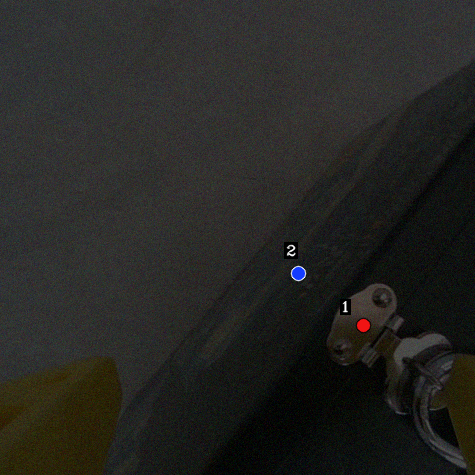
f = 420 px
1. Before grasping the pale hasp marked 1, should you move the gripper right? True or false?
True.
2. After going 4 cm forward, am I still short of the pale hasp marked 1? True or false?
False.
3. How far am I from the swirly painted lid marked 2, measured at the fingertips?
6.4 cm.
